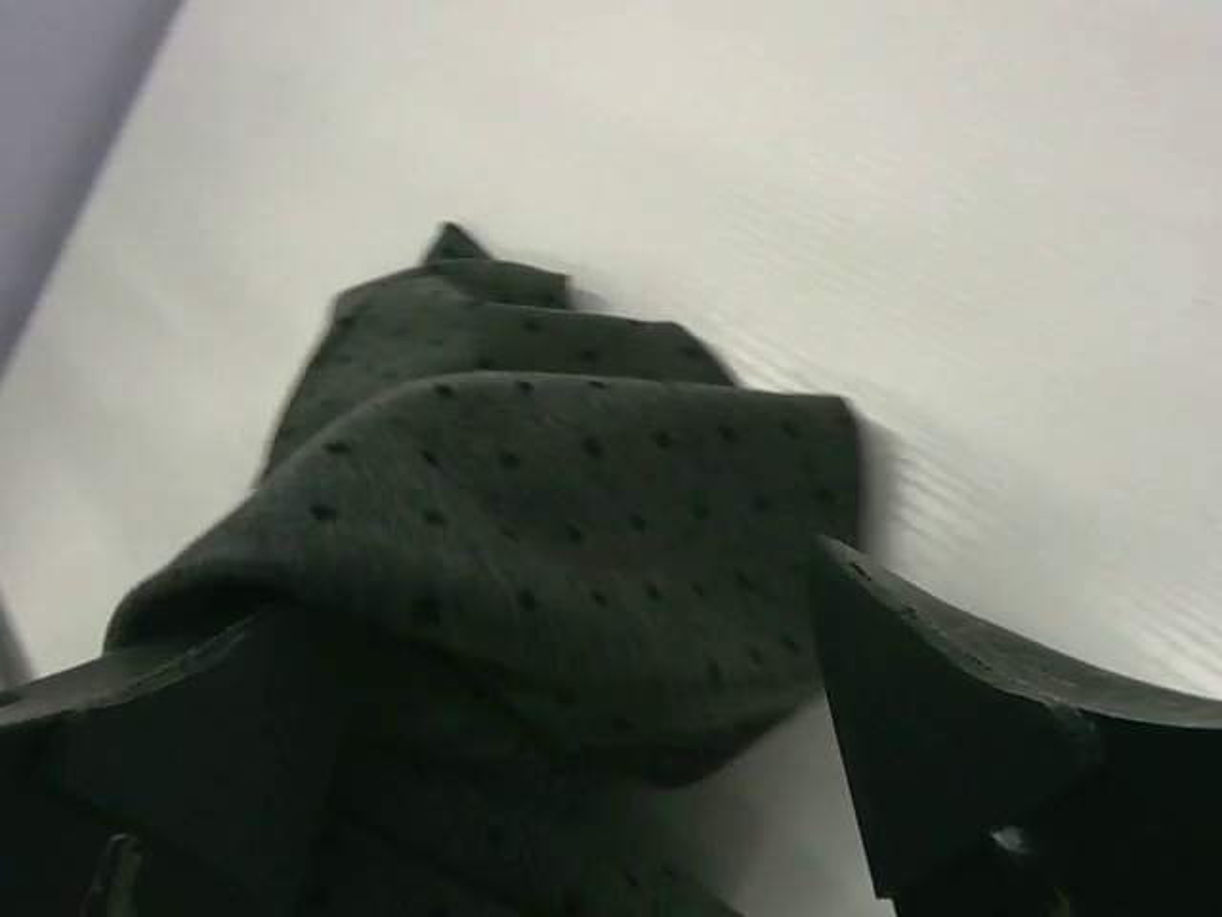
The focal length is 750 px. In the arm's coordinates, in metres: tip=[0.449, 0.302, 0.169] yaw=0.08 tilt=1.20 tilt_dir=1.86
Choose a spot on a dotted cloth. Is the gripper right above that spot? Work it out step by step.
Dotted cloth: at (669, 505)
Going straight down, the gripper lands at: (662, 568)
Gap right in the image ≈ -0.001 m
Gap up in the image ≈ 0.017 m
Image right, in the arm's axes = (cos(yaw), sin(yaw)) = (cos(0.08), sin(0.08)) = (0.997, 0.080)
Image up, in the arm's axes = (-sin(yaw), cos(yaw)) = (-0.080, 0.997)
Move = gap right * image right + gap up * image up = -0.001 * (0.997, 0.080) + 0.017 * (-0.080, 0.997) = (-0.002, 0.017) m
Target = tip + move = (0.449, 0.302) + (-0.002, 0.017) = (0.447, 0.319) m
Length of the move = sqrt((-0.002)^2 + 0.017^2) = 0.017 m
Lined up (within 0.02 m)? 0.017 < 0.02, so yes
